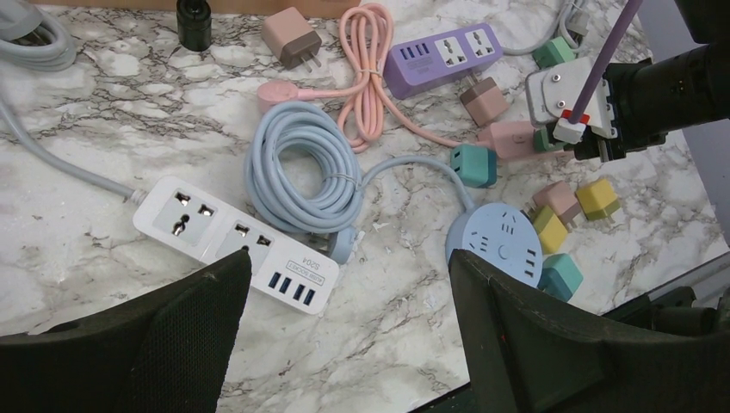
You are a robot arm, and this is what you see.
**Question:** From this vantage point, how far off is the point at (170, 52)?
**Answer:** 0.330 meters or so.

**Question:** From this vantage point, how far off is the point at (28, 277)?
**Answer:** 0.259 meters or so.

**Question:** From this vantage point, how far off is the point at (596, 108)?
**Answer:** 0.291 meters or so.

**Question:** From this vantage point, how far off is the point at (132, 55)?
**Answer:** 0.317 meters or so.

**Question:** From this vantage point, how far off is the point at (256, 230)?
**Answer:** 0.296 meters or so.

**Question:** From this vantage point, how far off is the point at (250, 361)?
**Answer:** 0.302 meters or so.

